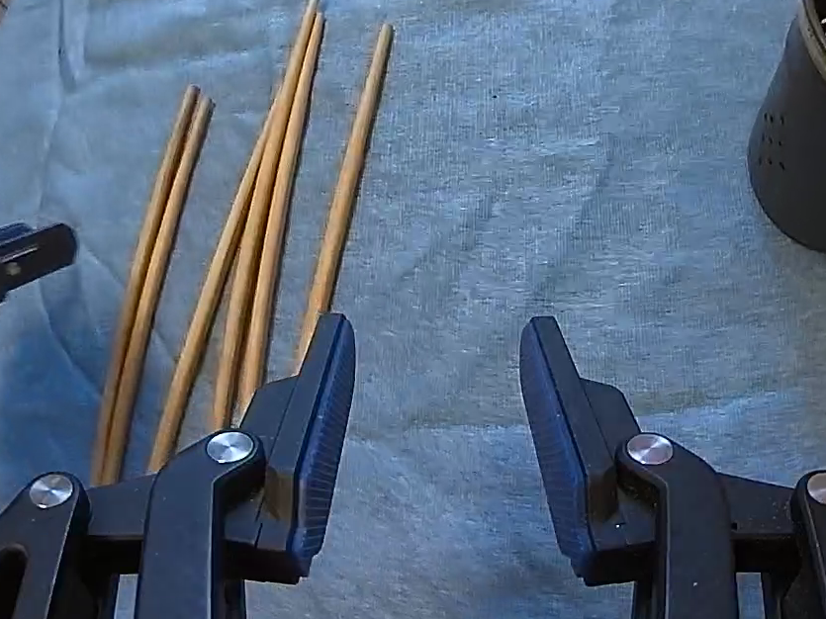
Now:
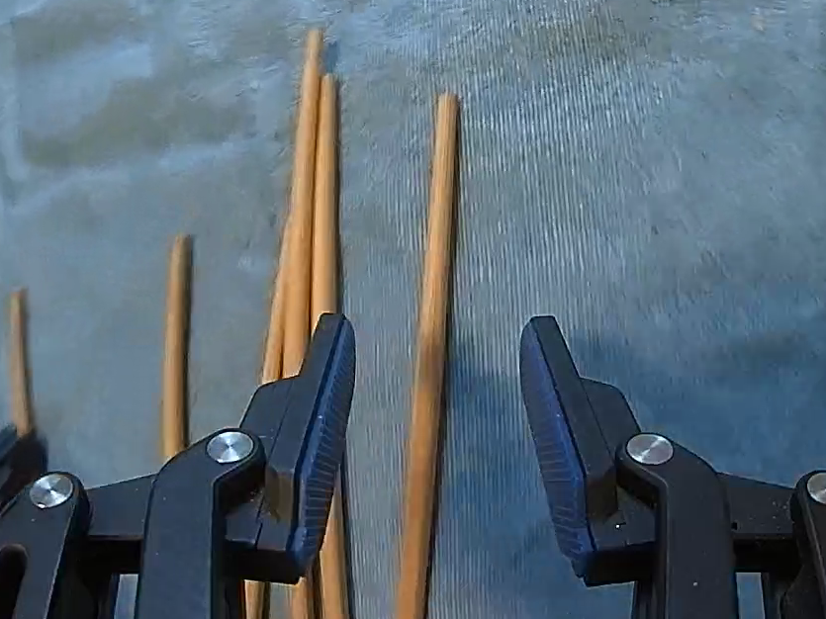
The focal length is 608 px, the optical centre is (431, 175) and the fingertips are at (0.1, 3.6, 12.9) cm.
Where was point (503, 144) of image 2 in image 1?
[414, 52]
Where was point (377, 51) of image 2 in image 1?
[350, 5]
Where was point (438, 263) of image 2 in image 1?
[366, 109]
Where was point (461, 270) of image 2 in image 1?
[380, 115]
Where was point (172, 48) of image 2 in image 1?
[222, 0]
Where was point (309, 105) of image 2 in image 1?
[305, 30]
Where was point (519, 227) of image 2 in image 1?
[417, 95]
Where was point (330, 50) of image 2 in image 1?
[323, 3]
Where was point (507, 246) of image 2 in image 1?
[409, 104]
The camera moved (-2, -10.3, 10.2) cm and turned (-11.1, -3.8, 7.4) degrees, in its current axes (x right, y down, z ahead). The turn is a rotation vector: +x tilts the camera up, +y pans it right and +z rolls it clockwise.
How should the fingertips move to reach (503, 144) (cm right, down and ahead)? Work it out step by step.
Same point in image 1: (414, 52)
Lens distortion: small
Corrected for the turn = (414, 52) rotated by (11.1, 3.8, -7.4) degrees = (430, -76)
Parallax in y = -76 - 144 = -220 px
Pixels from centre = -76 - 175 = -251 px
Depth = (focal length * move down - pixels from centre * move ahead) / parallax = (608 * (-10.3) - (-251) * 10.2) / (-220) = (-6262.4 - (-2560.2)) / (-220) = -3702.2 / (-220) = 16.8 cm
Right of the camera = (x - centre x) * depth / focal length = (503 - 431) * 16.8 / 608 = 2.0 cm
Down from the camera = (y - centre y) * depth / focal length = (144 - 175) * 16.8 / 608 = -0.9 cm
Offset = (right, down, depth) - fingertips = (2.0, -0.9, 16.8) - (0.1, 3.6, 12.9) = (1.9, -4.5, 3.9) cm
Would the fingertips close on that exact spot? no
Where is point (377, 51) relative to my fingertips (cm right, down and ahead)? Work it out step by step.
Same point in image 1: (350, 5)
Lens distortion: small
Corrected for the turn = (350, 5) rotated by (11.1, 3.8, -7.4) degrees = (356, -118)
Parallax in y = -118 - 51 = -169 px
Pixels from centre = -118 - 175 = -293 px
Depth = (focal length * move down - pixels from centre * move ahead) / parallax = (608 * (-10.3) - (-293) * 10.2) / (-169) = (-6262.4 - (-2988.6)) / (-169) = -3273.8 / (-169) = 19.4 cm
Right of the camera = (x - centre x) * depth / focal length = (377 - 431) * 19.4 / 608 = -1.7 cm
Down from the camera = (y - centre y) * depth / focal length = (51 - 175) * 19.4 / 608 = -4.0 cm
Offset = (right, down, depth) - fingertips = (-1.7, -4.0, 19.4) - (0.1, 3.6, 12.9) = (-1.8, -7.6, 6.5) cm
Would the fingertips close on that exact spot? no
